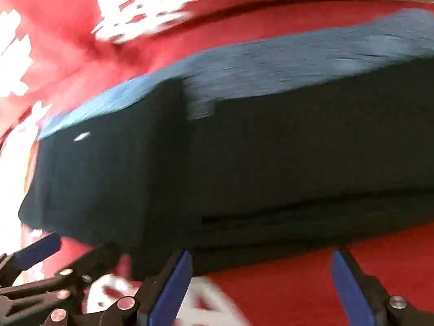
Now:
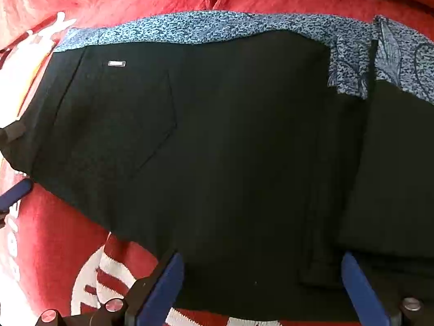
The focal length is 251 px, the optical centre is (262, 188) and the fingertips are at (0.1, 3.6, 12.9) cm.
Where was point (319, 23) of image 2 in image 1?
[191, 64]
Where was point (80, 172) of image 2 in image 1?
[74, 217]
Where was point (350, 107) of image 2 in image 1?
[207, 124]
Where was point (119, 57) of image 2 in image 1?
[82, 129]
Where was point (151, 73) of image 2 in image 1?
[102, 135]
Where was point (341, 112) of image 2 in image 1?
[202, 130]
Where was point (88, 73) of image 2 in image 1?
[64, 149]
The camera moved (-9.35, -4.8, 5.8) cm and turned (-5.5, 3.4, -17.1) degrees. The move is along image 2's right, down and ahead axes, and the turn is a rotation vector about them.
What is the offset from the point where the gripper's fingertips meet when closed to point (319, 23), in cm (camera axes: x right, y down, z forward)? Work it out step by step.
Match in image 1: (191, 64)
Lens distortion: too large to triangulate
Depth ~ 14.7 cm
Right of the camera ~ 4.1 cm
Down from the camera ~ -11.7 cm
Offset = (right, down, depth) - fingertips = (4.1, -11.7, 14.7) - (0.1, 3.6, 12.9) = (4.0, -15.3, 1.8) cm
Is that point where the fingertips would close? no
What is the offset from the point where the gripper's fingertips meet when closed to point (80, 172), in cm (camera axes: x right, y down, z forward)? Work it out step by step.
Match in image 1: (74, 217)
Lens distortion: too large to triangulate
Depth ~ 17.4 cm
Right of the camera ~ -15.6 cm
Down from the camera ~ -1.4 cm
Offset = (right, down, depth) - fingertips = (-15.6, -1.4, 17.4) - (0.1, 3.6, 12.9) = (-15.7, -5.0, 4.5) cm
Is that point where the fingertips would close? no
